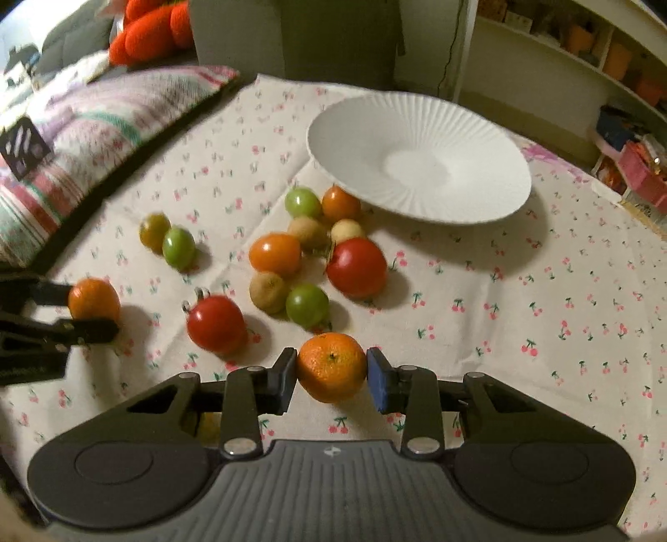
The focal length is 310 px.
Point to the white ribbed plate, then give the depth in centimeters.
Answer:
[459, 138], 29.1 centimeters

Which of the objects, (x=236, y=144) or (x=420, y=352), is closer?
(x=420, y=352)

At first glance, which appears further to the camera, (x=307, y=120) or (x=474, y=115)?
(x=307, y=120)

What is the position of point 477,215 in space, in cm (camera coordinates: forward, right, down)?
(20.8, 10.9, -5.0)

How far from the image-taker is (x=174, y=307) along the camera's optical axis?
21.4 cm

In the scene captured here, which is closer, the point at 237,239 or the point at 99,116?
the point at 237,239

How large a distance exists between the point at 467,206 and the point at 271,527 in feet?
0.81

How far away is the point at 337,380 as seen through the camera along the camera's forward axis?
12.9cm

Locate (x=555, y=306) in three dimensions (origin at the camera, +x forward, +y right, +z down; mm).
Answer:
(212, 189, 19)

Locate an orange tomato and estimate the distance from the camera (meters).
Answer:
(275,254), 0.208 meters

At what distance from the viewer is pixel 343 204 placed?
232 millimetres

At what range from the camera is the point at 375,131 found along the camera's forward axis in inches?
11.74

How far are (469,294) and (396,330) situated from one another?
6.6 cm

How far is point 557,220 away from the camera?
0.27 metres

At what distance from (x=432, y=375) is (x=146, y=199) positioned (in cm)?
32.2

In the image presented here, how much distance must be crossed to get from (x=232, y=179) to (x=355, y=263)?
174 mm

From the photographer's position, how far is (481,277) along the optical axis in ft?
0.74

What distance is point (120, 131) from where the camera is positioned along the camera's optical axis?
0.28 m

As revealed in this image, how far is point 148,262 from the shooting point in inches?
9.34
